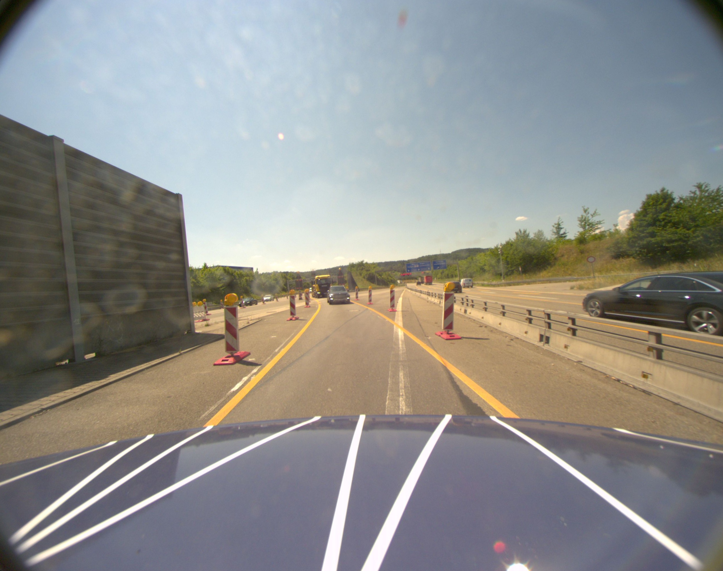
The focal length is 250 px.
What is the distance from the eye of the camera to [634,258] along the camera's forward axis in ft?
118

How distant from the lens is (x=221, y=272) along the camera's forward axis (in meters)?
77.7

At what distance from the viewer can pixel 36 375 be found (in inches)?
225

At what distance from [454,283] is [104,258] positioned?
3071cm

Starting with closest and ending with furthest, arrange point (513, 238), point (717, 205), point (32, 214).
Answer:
point (32, 214) < point (717, 205) < point (513, 238)

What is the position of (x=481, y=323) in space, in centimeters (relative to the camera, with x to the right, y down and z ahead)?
(436, 130, 932)

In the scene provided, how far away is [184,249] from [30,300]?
5.09 metres

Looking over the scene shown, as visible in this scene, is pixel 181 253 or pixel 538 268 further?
pixel 538 268

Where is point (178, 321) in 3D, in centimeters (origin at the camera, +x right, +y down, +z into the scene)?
(-718, 131, 989)

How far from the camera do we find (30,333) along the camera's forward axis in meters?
5.71

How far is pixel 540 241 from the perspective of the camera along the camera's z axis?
5095 centimetres

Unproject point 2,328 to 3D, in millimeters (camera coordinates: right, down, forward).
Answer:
(-7569, 849, 5334)

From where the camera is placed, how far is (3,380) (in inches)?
206

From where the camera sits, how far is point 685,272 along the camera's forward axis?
19359 mm

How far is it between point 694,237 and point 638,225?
20.3 ft

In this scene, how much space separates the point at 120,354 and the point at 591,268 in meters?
54.4

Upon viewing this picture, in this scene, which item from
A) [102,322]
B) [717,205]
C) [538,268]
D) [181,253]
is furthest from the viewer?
[538,268]

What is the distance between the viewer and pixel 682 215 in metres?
30.1

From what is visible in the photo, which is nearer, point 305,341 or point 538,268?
point 305,341

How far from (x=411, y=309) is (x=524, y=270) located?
4705cm

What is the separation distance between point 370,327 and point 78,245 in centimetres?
905

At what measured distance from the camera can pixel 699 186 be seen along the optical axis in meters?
29.9

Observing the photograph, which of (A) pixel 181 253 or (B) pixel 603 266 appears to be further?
(B) pixel 603 266
